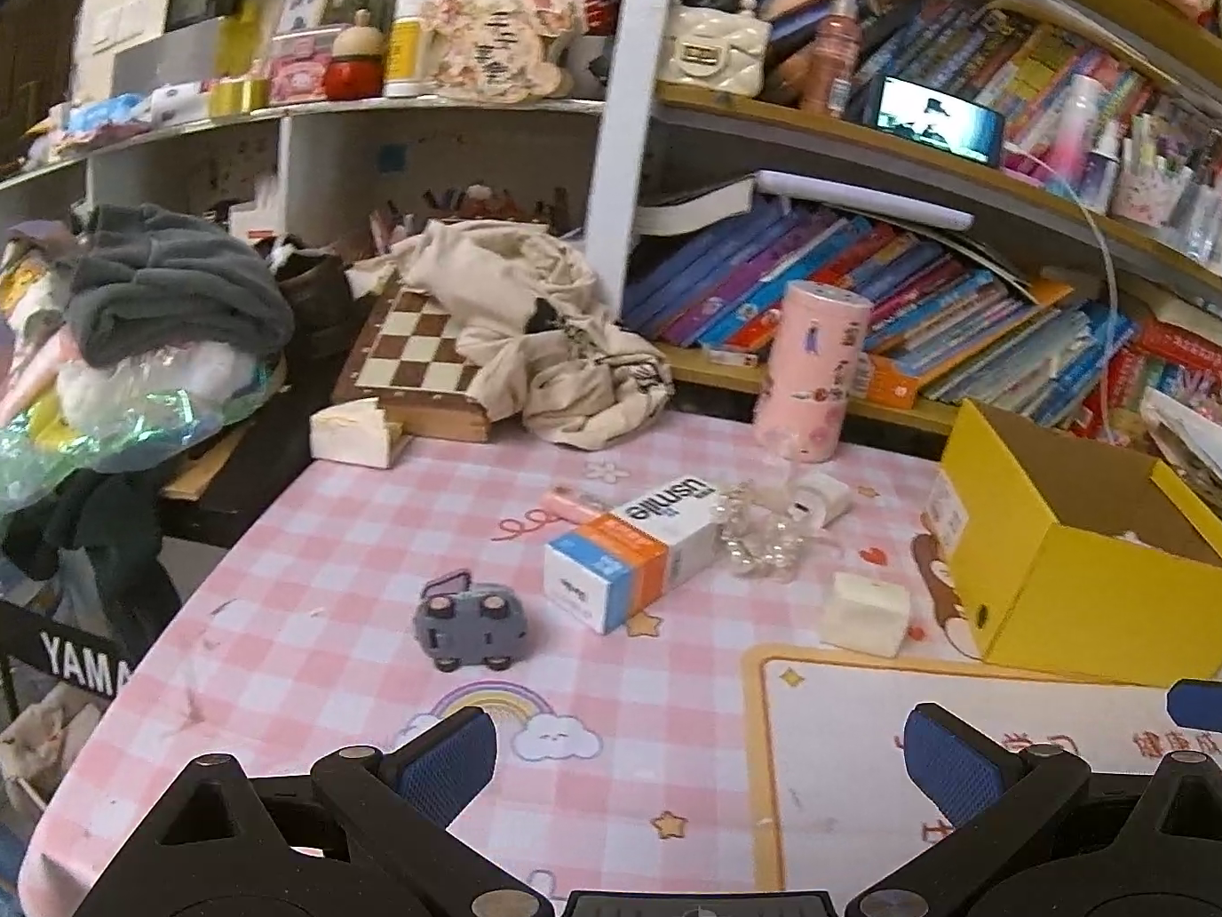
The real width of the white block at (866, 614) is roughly 5.4cm.
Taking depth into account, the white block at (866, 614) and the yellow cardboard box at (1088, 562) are 15.2cm apart.
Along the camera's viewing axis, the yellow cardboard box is 37.7cm out.
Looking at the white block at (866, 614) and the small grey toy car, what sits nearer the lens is the small grey toy car.
